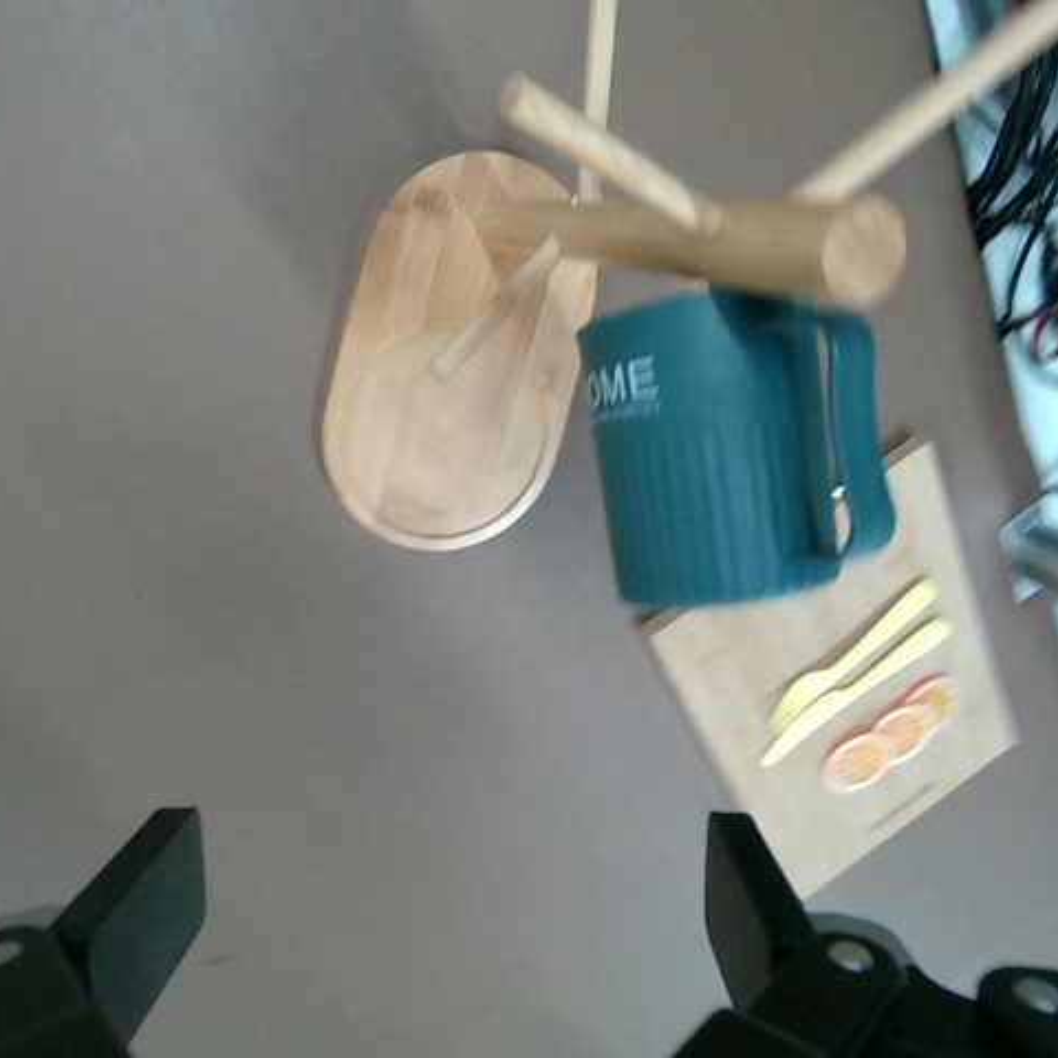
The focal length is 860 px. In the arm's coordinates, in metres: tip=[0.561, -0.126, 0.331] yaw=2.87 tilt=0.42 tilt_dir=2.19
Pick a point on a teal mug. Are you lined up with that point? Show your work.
Teal mug: at (724, 435)
Going straight down, the gripper lands at: (280, 456)
Gap right in the image ≈ 0.114 m
Gap up in the image ≈ 0.053 m
Image right, in the arm's axes = (cos(yaw), sin(yaw)) = (cos(2.87), sin(2.87)) = (-0.963, 0.268)
Image up, in the arm's axes = (-sin(yaw), cos(yaw)) = (-0.268, -0.963)
Move = gap right * image right + gap up * image up = 0.114 * (-0.963, 0.268) + 0.053 * (-0.268, -0.963) = (-0.124, -0.020) m
Goal = tip + move = (0.561, -0.126) + (-0.124, -0.020) = (0.437, -0.146) m
Distance to move = sqrt((-0.124)^2 + (-0.020)^2) = 0.126 m
Lined up (within 0.02 m)? 0.126 >= 0.02, so no
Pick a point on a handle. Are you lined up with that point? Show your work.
Handle: at (849, 340)
Going straight down, the gripper lands at: (280, 456)
Gap right in the image ≈ 0.140 m
Gap up in the image ≈ 0.084 m
Image right, in the arm's axes = (cos(yaw), sin(yaw)) = (cos(2.87), sin(2.87)) = (-0.963, 0.268)
Image up, in the arm's axes = (-sin(yaw), cos(yaw)) = (-0.268, -0.963)
Move = gap right * image right + gap up * image up = 0.140 * (-0.963, 0.268) + 0.084 * (-0.268, -0.963) = (-0.157, -0.043) m
Goal = tip + move = (0.561, -0.126) + (-0.157, -0.043) = (0.404, -0.169) m
Distance to move = sqrt((-0.157)^2 + (-0.043)^2) = 0.163 m
Lined up (within 0.02 m)? 0.163 >= 0.02, so no
